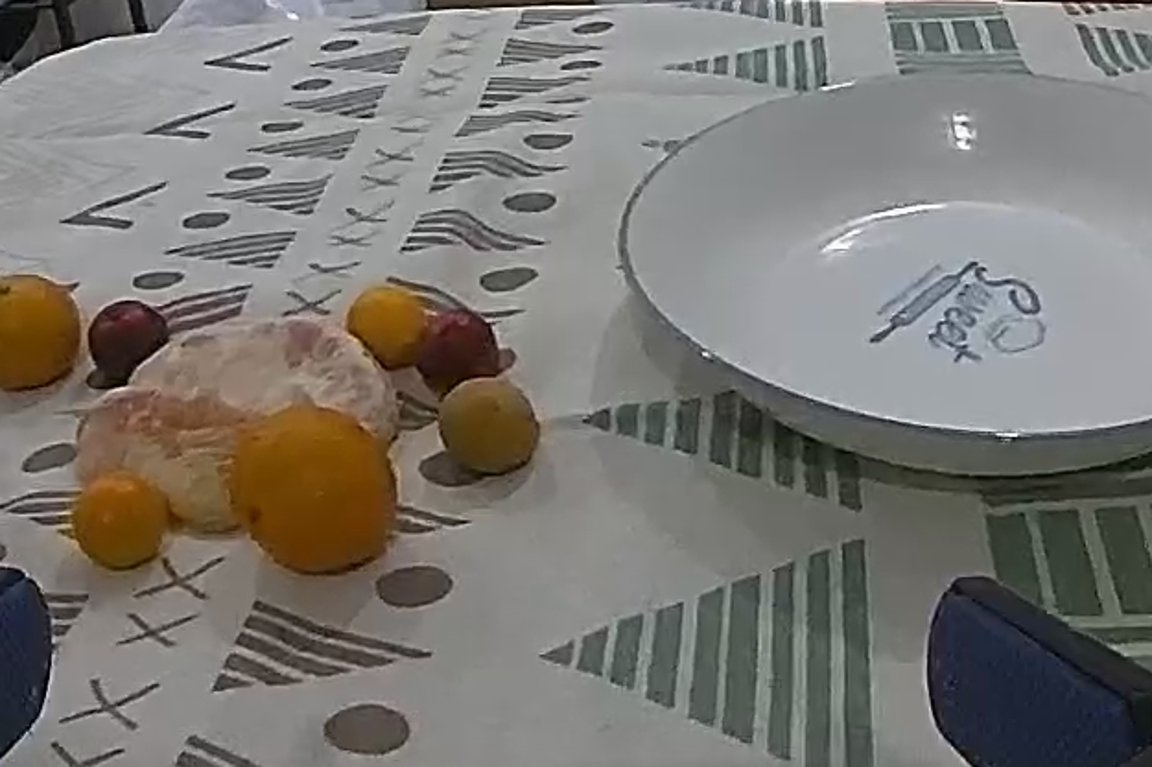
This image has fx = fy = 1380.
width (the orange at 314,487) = 1.5 in
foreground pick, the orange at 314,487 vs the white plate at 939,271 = the orange
